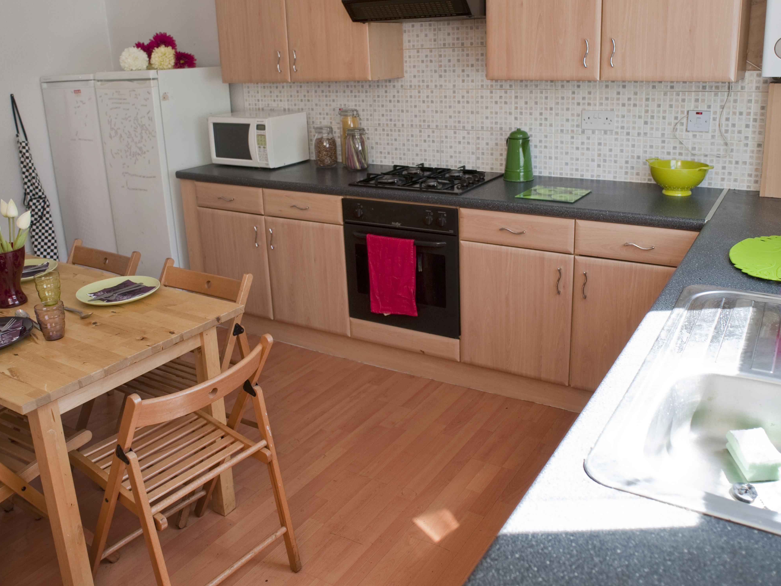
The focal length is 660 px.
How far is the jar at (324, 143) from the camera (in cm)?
370.5
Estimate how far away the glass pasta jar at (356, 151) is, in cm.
352.0
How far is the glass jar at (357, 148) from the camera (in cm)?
352.0
